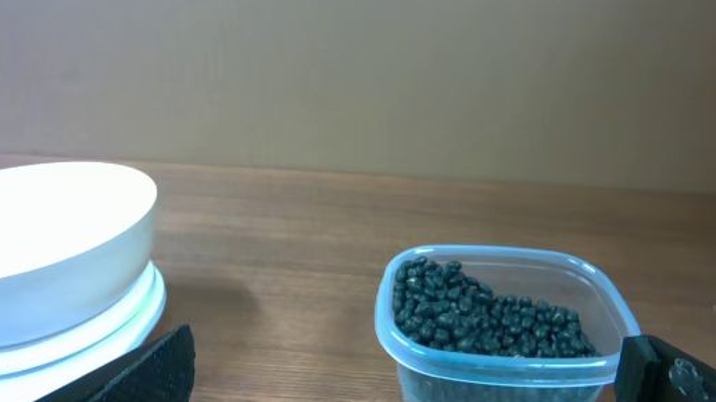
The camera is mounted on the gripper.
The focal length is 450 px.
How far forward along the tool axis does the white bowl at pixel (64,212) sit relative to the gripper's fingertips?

Roughly 10.0 inches.

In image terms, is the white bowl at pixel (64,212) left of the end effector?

yes

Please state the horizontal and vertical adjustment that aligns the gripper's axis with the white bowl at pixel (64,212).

Left 11.4 inches and down 3.9 inches.

